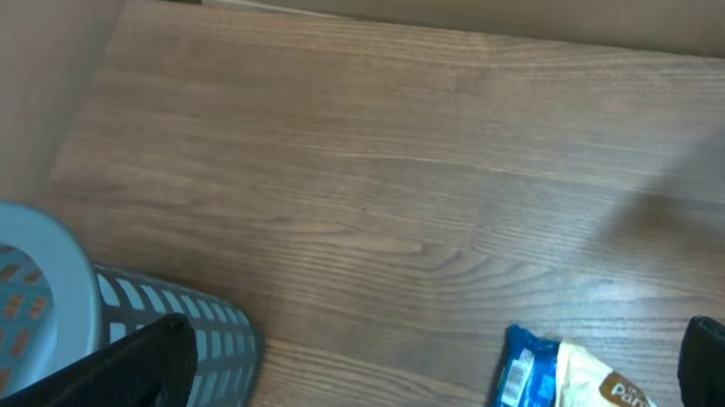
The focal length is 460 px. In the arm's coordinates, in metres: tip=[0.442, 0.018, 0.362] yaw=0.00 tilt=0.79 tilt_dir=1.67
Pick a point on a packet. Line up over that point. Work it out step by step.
Packet: at (565, 394)
Going straight down, the gripper lands at: (467, 336)
Offset right in the picture ~ 0.085 m
Offset up in the picture ~ -0.048 m
Picture right, in the arm's axes = (cos(yaw), sin(yaw)) = (cos(0.00), sin(0.00)) = (1.000, 0.000)
Picture up, in the arm's axes = (-sin(yaw), cos(yaw)) = (0.000, 1.000)
Move = offset right * picture right + offset up * picture up = 0.085 * (1.000, 0.000) + (-0.048) * (0.000, 1.000) = (0.085, -0.048) m
Goal = tip + move = (0.442, 0.018) + (0.085, -0.048) = (0.527, -0.030) m
Length of the move = sqrt(0.085**2 + (-0.048)**2) = 0.098 m
Lined up before the move (within 0.02 m)? 0.098 >= 0.02, so no
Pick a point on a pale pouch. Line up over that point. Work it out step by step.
Pale pouch: at (603, 403)
Going straight down, the gripper lands at: (467, 336)
Offset right in the picture ~ 0.115 m
Offset up in the picture ~ -0.052 m
Picture right, in the arm's axes = (cos(yaw), sin(yaw)) = (cos(0.00), sin(0.00)) = (1.000, 0.000)
Picture up, in the arm's axes = (-sin(yaw), cos(yaw)) = (0.000, 1.000)
Move = offset right * picture right + offset up * picture up = 0.115 * (1.000, 0.000) + (-0.052) * (0.000, 1.000) = (0.115, -0.052) m
Goal = tip + move = (0.442, 0.018) + (0.115, -0.052) = (0.557, -0.034) m
Length of the move = sqrt(0.115**2 + (-0.052)**2) = 0.126 m
Lined up before the move (within 0.02 m)? 0.126 >= 0.02, so no
